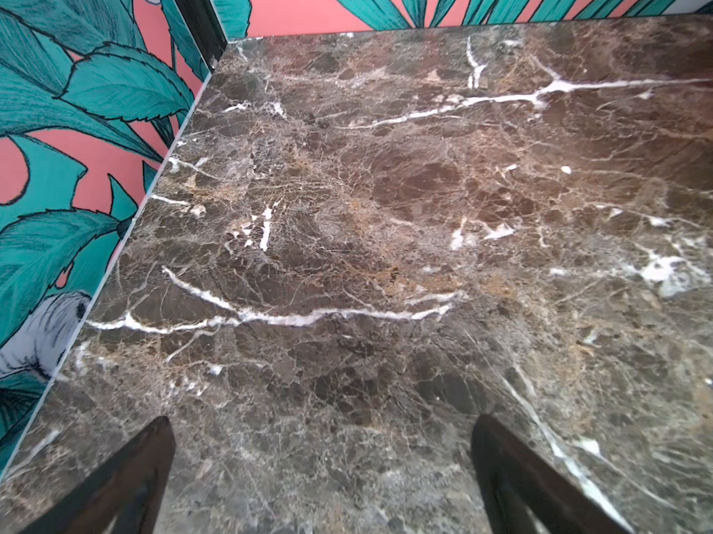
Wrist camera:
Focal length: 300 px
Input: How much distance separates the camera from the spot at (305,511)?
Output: 16.9 cm
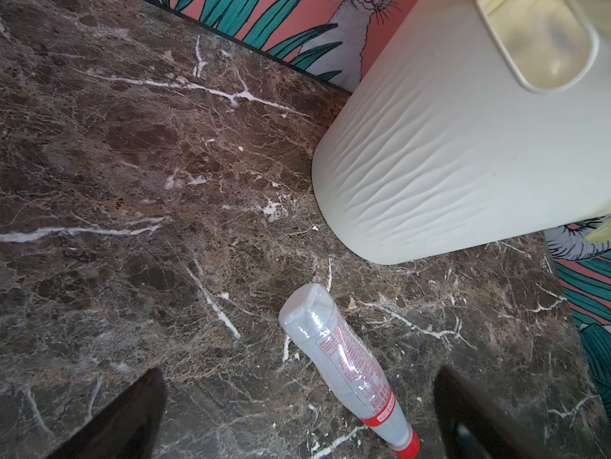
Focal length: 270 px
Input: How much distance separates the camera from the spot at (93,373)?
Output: 21.3 cm
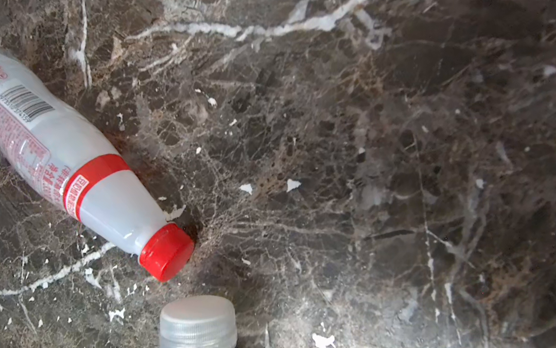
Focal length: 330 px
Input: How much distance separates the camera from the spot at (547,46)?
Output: 13.9 cm
